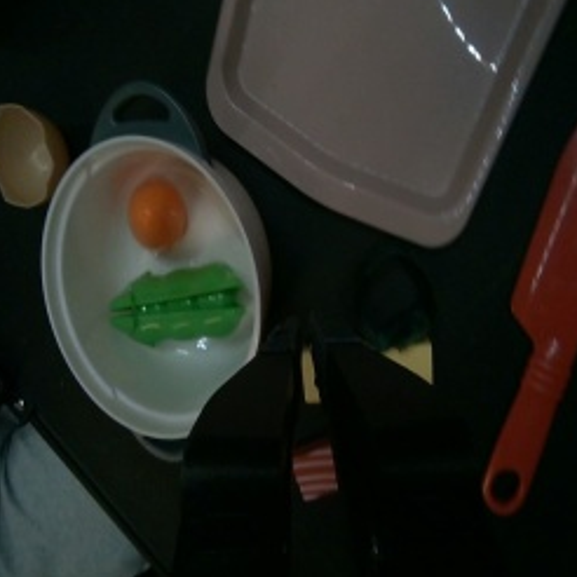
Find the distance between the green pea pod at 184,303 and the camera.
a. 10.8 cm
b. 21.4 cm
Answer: b
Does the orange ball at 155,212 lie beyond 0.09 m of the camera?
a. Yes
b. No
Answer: a
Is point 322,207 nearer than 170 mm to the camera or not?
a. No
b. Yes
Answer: a
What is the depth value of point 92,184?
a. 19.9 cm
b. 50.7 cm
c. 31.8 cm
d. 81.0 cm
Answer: a
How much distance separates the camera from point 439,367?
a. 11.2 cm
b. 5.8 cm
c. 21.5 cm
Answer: c
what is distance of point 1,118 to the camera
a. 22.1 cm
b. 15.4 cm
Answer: a
